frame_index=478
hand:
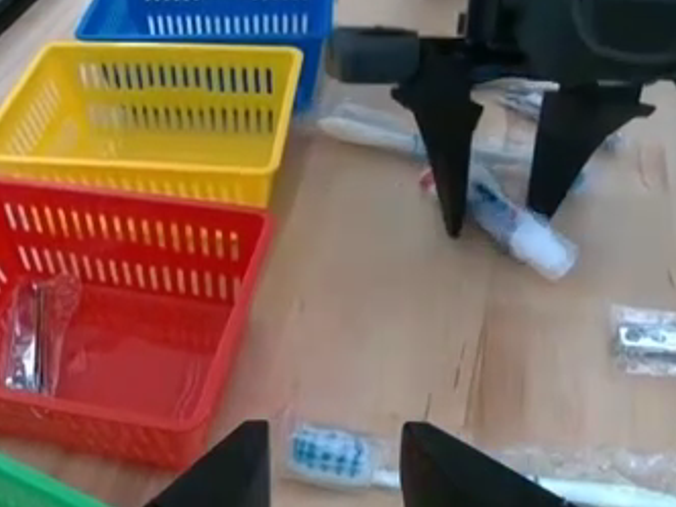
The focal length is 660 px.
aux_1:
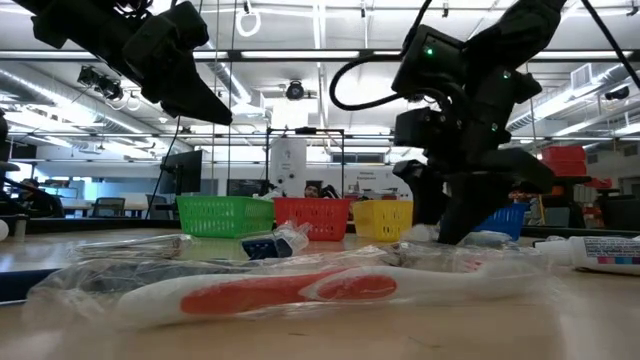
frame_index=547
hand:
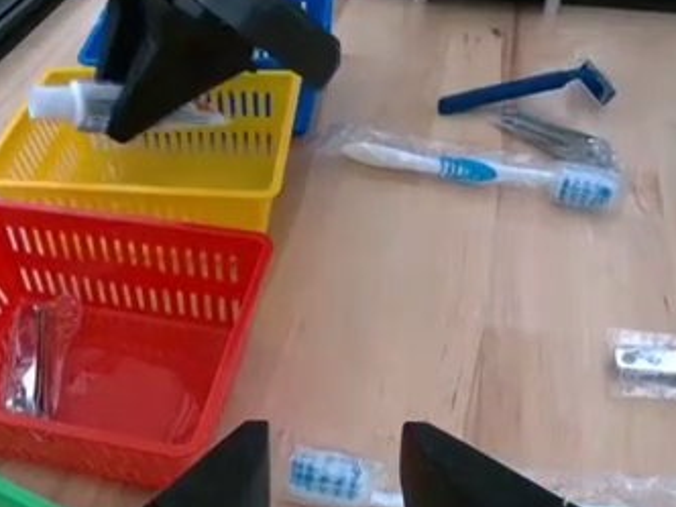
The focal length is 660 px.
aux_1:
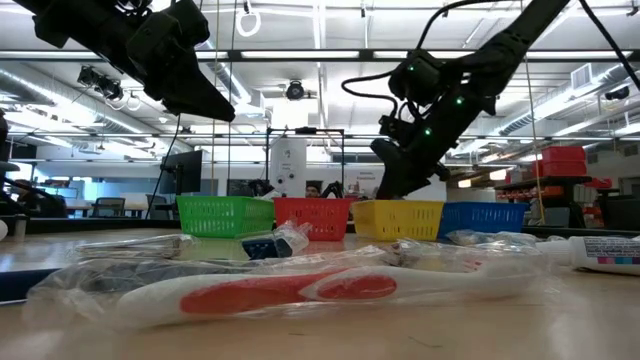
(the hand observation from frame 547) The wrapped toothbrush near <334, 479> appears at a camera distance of 258 millimeters.
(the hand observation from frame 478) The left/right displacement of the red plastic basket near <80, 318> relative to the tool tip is 107 millimeters to the left.
